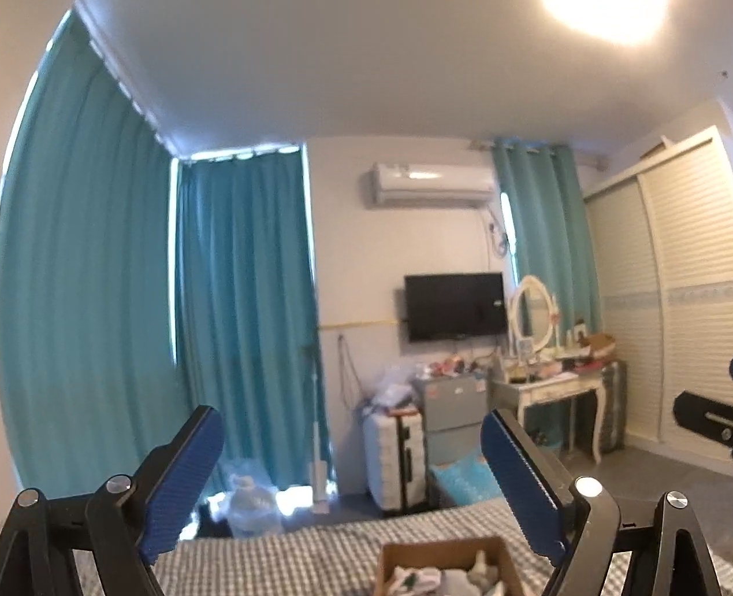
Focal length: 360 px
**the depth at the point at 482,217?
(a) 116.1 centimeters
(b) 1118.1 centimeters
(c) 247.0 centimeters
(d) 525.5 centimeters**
c

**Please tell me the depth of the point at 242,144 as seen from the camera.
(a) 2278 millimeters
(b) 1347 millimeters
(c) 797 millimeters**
a

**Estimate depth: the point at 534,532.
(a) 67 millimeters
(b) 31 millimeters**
a

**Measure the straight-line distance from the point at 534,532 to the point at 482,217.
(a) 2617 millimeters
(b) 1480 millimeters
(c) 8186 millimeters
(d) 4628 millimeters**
a

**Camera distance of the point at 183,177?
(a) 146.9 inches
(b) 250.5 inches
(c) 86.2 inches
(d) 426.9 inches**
c

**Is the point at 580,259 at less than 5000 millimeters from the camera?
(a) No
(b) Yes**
b

